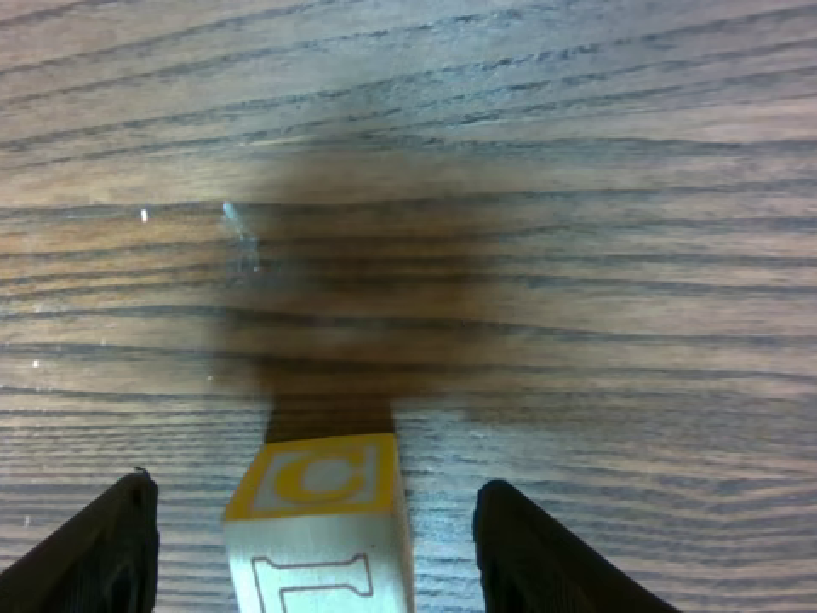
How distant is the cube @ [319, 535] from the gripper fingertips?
0.2 inches
